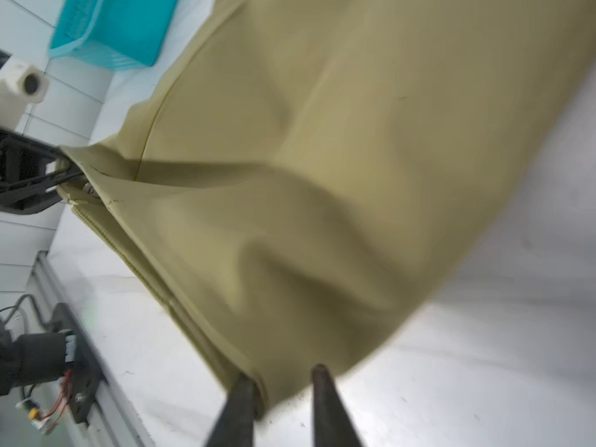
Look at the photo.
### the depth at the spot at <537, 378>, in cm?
The spot at <537, 378> sits about 15.7 cm away.

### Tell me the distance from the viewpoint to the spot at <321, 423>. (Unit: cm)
The spot at <321, 423> sits about 7.2 cm away.

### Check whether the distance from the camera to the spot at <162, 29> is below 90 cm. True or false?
True.

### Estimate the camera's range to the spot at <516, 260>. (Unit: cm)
17.0 cm from the camera.

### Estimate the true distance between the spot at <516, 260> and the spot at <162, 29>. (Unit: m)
0.564 m or so.

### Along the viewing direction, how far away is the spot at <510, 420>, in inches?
Around 6.3 in.

